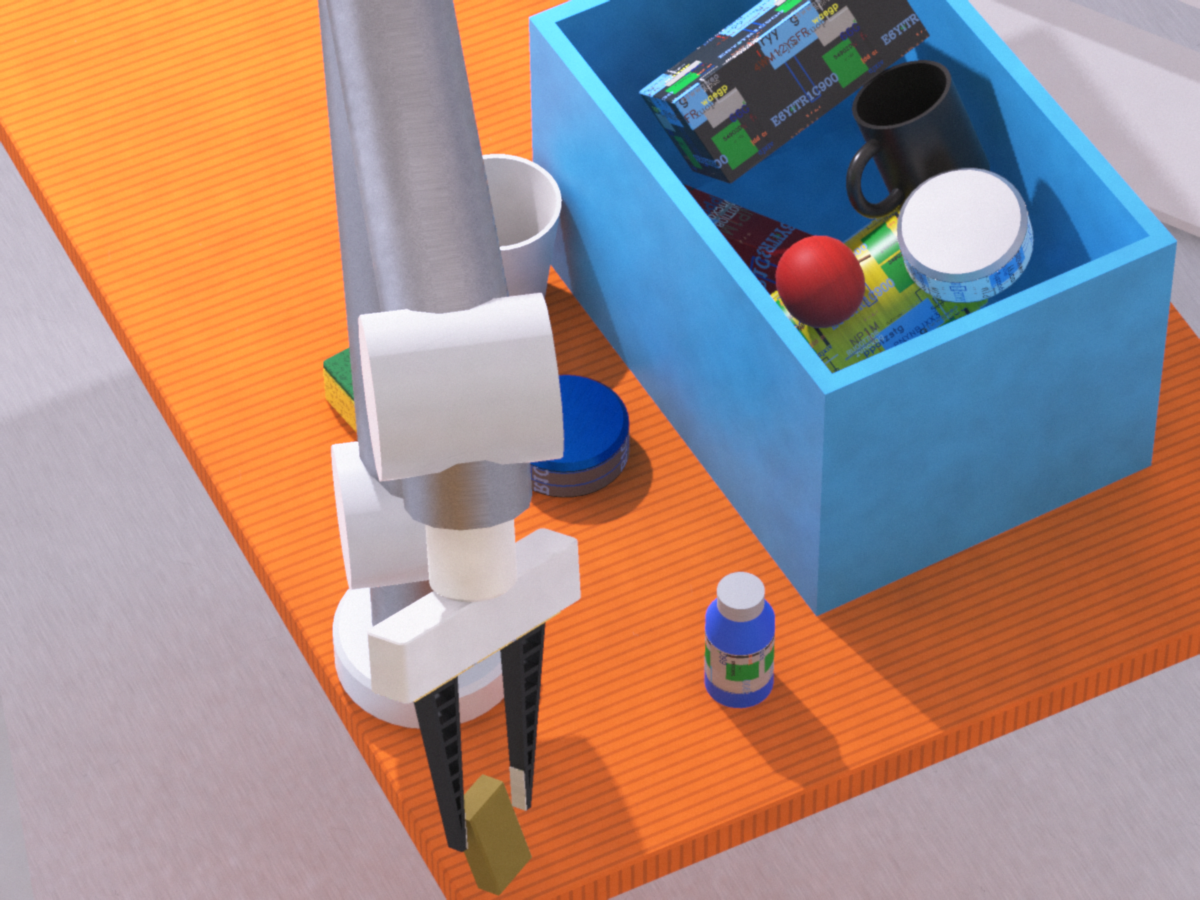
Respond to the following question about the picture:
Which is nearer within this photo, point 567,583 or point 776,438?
point 567,583

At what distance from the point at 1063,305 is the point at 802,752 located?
1.079 ft

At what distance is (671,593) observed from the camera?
3317mm

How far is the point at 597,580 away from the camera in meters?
3.324

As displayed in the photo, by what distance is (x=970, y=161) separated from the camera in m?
3.309

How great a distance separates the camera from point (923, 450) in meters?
3.234

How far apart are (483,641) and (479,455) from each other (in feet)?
0.414

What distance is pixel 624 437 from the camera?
336.2 cm

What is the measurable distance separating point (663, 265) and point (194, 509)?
1.164m

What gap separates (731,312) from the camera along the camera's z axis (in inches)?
127.02

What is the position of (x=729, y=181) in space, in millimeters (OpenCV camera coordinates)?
(84, -175, 3310)

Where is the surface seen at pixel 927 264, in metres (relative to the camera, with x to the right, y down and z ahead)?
(0.210, -0.119, 3.251)

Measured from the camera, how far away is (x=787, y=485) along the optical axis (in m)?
3.257

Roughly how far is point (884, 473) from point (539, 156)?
0.373 metres

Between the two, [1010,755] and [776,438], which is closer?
[776,438]

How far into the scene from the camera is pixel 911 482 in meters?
3.252
